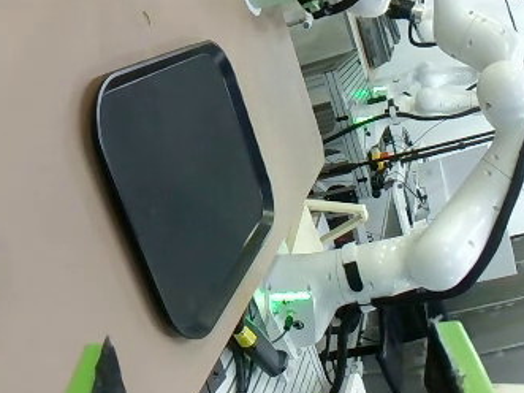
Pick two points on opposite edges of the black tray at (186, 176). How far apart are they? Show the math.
Physical span ~ 26.5 cm
Opposite edges: (147, 61), (227, 301)
Span in the image = sqrt((227 - 147)**2 + (301 - 61)**2) = 253 px
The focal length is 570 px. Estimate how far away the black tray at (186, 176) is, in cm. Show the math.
Depth = focal length * physical span / span in the image = 570 * 26.5 / 253 = 59.7 cm
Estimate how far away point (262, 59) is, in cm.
93.8
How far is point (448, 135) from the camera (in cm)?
258.3
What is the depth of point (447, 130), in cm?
257.9
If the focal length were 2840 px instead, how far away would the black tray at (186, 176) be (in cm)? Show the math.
Depth = focal length * physical span / span in the image = 2840 * 26.5 / 253 = 297.5 cm
